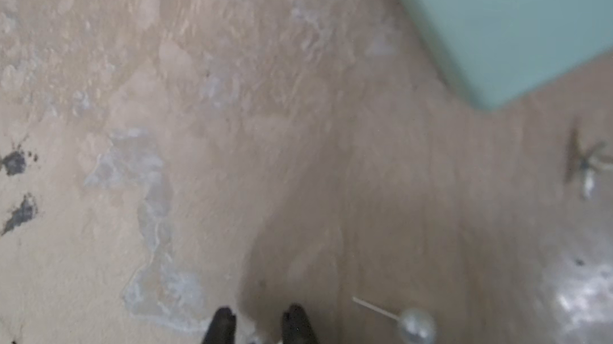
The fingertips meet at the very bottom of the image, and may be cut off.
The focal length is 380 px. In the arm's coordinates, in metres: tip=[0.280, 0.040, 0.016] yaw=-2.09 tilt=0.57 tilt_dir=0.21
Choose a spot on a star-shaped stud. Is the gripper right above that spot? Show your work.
Star-shaped stud: at (588, 163)
Going straight down, the gripper lands at: (272, 320)
Error right in the image ≈ 0.066 m
Error up in the image ≈ 0.044 m
Image right, in the arm's axes = (cos(yaw), sin(yaw)) = (cos(-2.09), sin(-2.09)) = (-0.496, -0.868)
Image up, in the arm's axes = (-sin(yaw), cos(yaw)) = (0.868, -0.496)
Move = error right * image right + error up * image up = 0.066 * (-0.496, -0.868) + 0.044 * (0.868, -0.496) = (0.005, -0.079) m
Goal = tip + move = (0.280, 0.040) + (0.005, -0.079) = (0.285, -0.039) m
Distance to move = sqrt(0.005^2 + (-0.079)^2) = 0.079 m
Lined up (within 0.02 m)? 0.079 >= 0.02, so no
